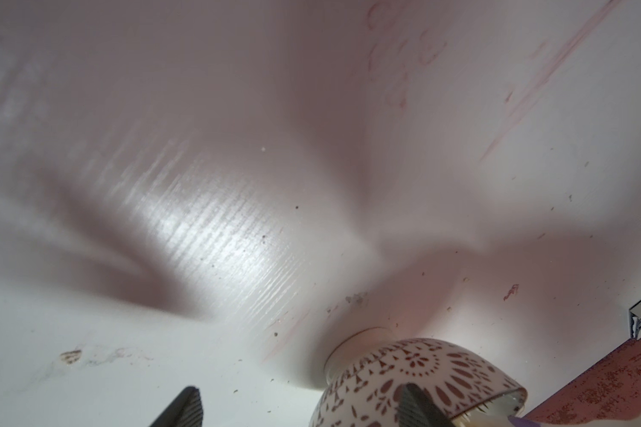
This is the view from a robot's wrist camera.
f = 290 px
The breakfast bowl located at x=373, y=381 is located 0.042 metres from the end effector's fingertips.
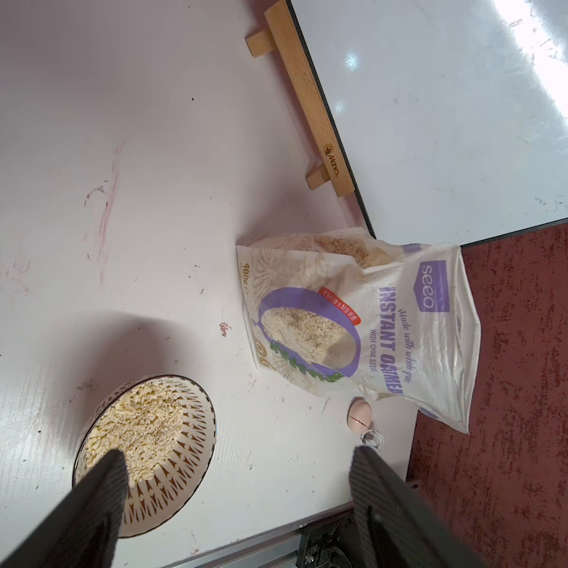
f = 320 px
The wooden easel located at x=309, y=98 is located 0.335 metres from the end effector's fingertips.
